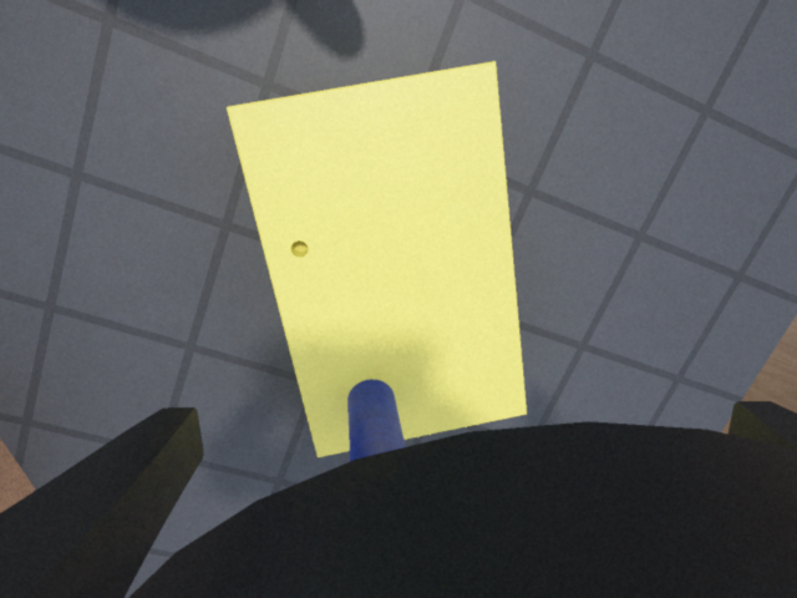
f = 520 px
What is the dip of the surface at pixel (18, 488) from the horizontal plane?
90°
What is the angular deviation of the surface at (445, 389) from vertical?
90°
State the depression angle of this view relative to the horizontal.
70°
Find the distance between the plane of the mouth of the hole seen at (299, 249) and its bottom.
1 centimeter
